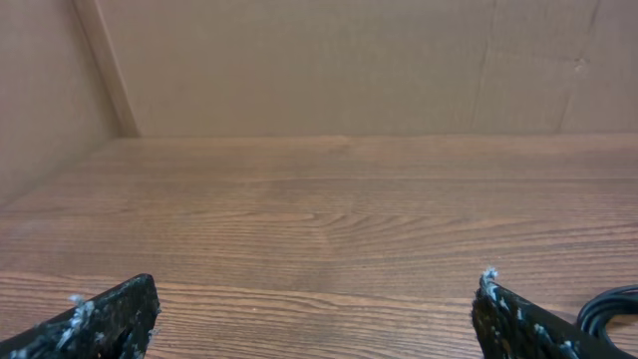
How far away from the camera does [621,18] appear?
0.476m

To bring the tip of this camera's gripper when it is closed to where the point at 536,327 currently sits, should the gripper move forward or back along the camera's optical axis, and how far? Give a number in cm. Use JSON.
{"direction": "back", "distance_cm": 2.6}

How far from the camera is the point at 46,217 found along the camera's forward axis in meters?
0.452

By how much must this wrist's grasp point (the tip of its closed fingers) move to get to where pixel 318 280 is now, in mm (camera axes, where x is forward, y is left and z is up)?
(224, 0, -65)

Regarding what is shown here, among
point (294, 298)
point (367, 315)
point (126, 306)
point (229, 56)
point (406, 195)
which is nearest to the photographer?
point (126, 306)

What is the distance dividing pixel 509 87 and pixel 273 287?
507 mm

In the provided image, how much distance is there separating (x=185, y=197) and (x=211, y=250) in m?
0.137

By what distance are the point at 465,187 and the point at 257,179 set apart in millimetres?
300

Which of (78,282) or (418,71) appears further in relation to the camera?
(418,71)

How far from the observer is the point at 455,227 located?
370 millimetres

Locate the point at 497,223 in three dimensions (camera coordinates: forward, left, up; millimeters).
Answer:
(369, -204, -50)

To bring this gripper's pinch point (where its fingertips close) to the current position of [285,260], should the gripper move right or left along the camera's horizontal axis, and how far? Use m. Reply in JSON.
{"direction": "left", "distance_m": 0.036}

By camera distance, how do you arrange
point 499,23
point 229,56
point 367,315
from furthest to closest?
1. point 229,56
2. point 499,23
3. point 367,315

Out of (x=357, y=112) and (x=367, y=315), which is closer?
(x=367, y=315)

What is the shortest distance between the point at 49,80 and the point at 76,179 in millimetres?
186

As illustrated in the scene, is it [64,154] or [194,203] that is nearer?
[194,203]

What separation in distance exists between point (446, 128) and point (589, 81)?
0.753 ft

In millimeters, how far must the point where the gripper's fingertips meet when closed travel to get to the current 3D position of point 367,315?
207

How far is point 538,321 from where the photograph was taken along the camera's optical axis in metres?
0.069

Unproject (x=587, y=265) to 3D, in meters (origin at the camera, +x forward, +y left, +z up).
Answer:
(0.308, -0.257, -0.082)

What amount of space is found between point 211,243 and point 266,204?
9.1 cm

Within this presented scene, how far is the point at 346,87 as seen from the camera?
1.920 feet

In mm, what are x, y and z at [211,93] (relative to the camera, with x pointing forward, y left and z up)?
(629, 210, 169)

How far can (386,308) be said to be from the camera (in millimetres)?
285

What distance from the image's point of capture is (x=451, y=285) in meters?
0.301

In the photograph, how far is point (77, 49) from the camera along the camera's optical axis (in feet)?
2.028

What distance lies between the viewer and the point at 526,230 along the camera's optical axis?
35.6 cm
